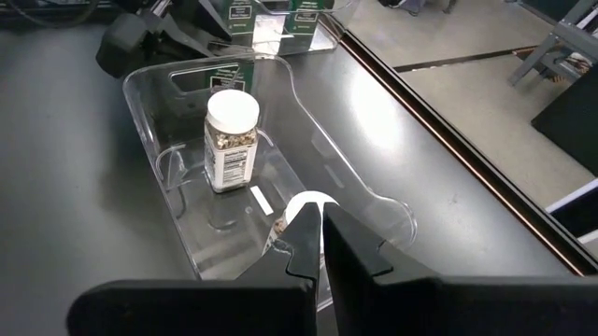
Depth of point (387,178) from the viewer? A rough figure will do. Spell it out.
sixteen inches

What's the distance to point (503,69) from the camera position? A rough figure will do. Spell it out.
one hundred nine inches

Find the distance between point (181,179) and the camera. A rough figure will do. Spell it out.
thirteen inches

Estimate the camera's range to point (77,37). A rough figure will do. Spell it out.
eighteen inches

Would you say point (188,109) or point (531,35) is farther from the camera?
point (531,35)

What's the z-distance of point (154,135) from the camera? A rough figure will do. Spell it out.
thirteen inches

